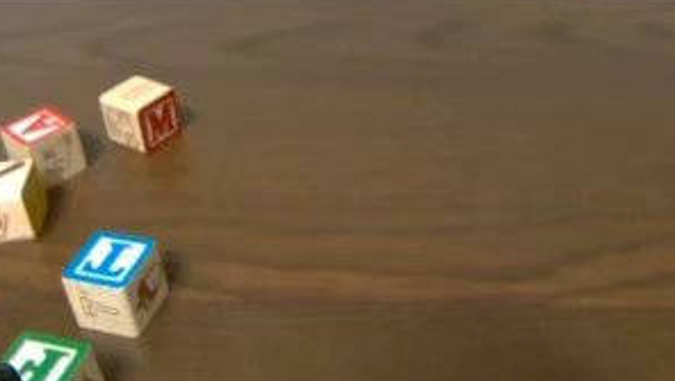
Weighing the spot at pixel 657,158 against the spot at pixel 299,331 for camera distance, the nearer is the spot at pixel 299,331.
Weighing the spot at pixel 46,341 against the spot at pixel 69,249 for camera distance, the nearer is the spot at pixel 46,341.
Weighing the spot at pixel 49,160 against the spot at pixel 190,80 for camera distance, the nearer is the spot at pixel 49,160.
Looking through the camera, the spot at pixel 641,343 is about 302 mm away.
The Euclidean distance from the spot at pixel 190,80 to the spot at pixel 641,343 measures 321 mm.
